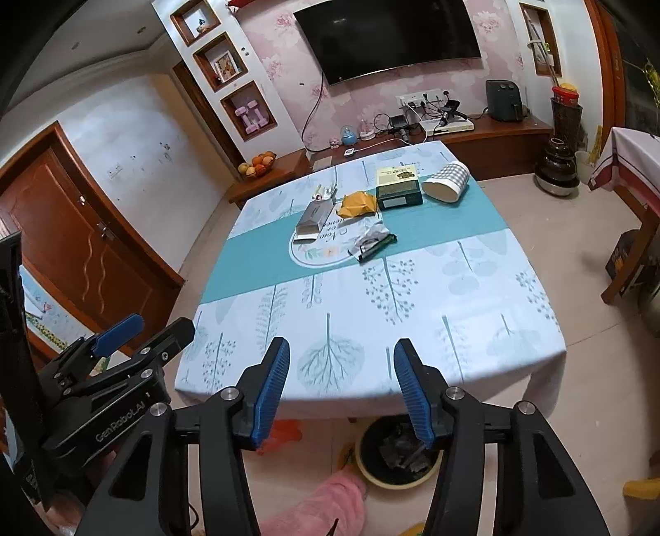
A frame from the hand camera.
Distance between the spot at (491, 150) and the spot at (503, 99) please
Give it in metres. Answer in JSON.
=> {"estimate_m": 0.462}
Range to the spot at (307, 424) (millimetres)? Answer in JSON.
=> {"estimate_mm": 935}
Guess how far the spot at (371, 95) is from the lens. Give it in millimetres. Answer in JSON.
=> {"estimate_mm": 1445}
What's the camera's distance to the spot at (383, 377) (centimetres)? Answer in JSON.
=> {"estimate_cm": 29.6}
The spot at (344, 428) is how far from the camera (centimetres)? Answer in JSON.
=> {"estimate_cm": 87.8}
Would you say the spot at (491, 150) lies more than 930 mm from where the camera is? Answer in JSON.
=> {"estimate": true}
